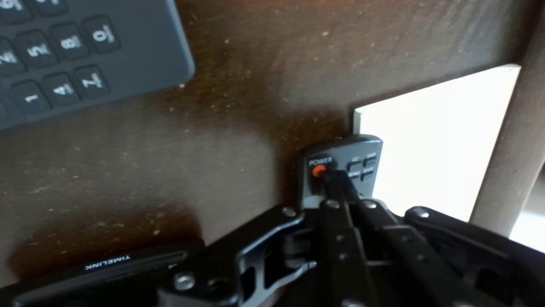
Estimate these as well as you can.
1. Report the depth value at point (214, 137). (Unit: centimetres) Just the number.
16.1
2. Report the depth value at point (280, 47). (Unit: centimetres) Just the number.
14.9
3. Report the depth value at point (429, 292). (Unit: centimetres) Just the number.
7.4
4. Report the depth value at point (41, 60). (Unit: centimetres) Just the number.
9.6
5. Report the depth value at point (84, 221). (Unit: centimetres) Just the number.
15.9
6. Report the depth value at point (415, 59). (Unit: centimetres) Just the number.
18.2
